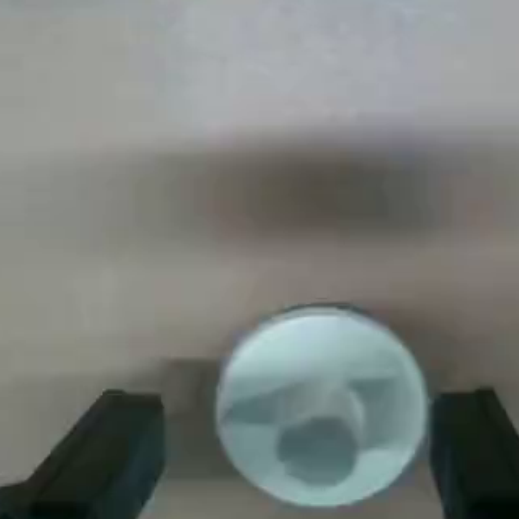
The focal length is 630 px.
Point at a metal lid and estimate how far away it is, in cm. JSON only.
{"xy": [321, 409], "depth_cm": 17.9}
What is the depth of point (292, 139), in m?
0.177
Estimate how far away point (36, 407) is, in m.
0.188
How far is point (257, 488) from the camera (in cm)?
19.2
